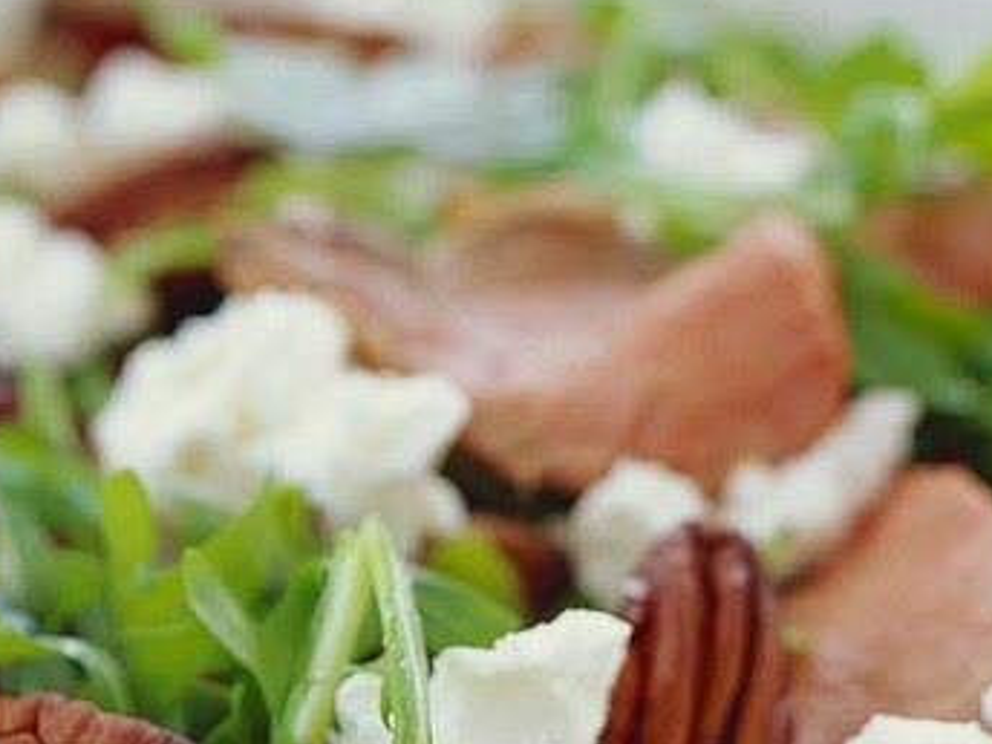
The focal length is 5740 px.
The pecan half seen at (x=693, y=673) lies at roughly 529 millimetres from the camera.
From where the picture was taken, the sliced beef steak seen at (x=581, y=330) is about 591 millimetres away.
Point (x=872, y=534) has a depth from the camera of 568 millimetres.
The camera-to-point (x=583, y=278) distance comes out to 603 millimetres.
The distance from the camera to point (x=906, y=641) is 549 millimetres.
